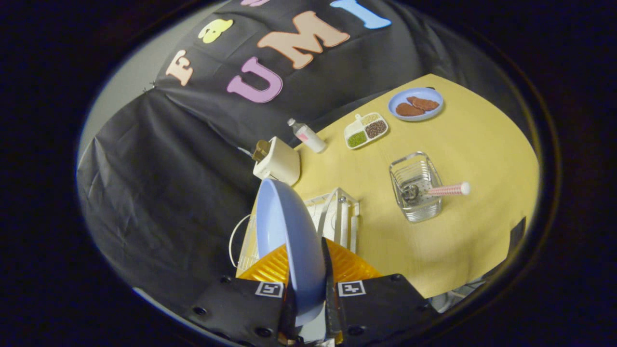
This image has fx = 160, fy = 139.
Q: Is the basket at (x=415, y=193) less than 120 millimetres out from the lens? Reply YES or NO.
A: NO
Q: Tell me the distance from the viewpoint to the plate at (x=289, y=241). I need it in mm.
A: Approximately 90 millimetres.
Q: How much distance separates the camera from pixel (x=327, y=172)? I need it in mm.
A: Pixel (x=327, y=172) sits about 544 millimetres away.
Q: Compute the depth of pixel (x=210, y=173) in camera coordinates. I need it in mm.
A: Maybe 839 millimetres.
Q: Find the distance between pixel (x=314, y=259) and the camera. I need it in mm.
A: The camera is 87 millimetres from pixel (x=314, y=259).
